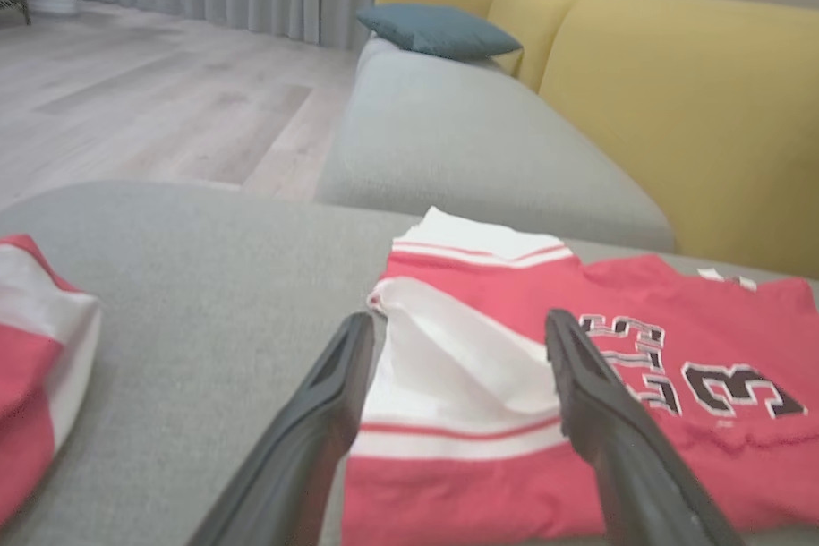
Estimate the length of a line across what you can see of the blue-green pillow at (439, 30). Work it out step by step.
True span ≈ 64.2 cm
Edges: (357, 14), (521, 46)
Span in pixels = √((521 - 357)² + (46 - 14)²) = 167 px
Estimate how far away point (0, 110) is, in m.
1.238
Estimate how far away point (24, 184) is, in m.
0.964
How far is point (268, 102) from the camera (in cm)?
181.8
